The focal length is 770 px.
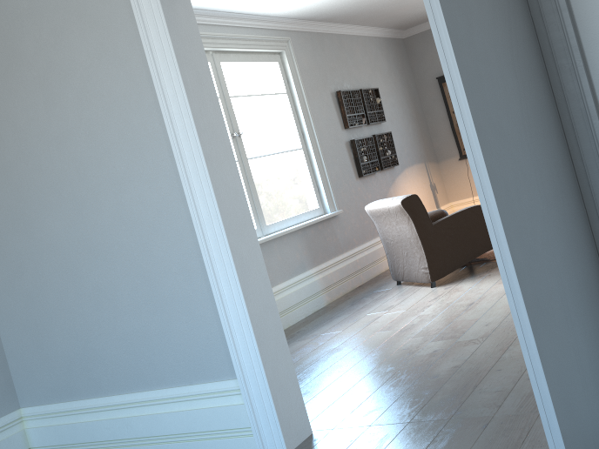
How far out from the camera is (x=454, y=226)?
6451 millimetres

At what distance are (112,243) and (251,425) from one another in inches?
42.4

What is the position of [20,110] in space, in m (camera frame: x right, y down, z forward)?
(-1.40, -0.57, 3.84)

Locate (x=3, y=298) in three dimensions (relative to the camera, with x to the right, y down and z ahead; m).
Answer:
(-1.59, 0.40, 4.15)

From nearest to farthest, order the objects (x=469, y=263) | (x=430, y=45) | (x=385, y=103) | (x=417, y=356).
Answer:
(x=417, y=356) < (x=469, y=263) < (x=385, y=103) < (x=430, y=45)

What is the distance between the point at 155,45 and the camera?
3332 mm

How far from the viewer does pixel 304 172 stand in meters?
7.63

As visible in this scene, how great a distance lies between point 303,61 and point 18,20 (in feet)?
14.3

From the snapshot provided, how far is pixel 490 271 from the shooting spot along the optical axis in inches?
252

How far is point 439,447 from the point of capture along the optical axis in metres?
2.98

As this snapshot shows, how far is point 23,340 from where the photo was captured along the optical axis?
4133mm

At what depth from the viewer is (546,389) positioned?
203cm

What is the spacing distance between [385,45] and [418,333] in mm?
5626

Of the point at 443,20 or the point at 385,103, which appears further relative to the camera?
the point at 385,103

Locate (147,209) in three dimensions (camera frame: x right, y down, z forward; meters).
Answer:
(-0.70, -0.07, 3.54)

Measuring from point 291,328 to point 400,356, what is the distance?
6.61ft

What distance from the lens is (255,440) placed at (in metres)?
3.42

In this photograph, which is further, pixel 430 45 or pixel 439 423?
pixel 430 45

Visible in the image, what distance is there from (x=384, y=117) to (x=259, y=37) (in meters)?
2.44

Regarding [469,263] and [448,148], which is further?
[448,148]

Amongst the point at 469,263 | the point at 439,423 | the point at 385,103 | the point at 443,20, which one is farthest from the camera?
the point at 385,103

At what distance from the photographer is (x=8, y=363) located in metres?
4.22

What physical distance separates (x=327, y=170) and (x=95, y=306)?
13.6ft
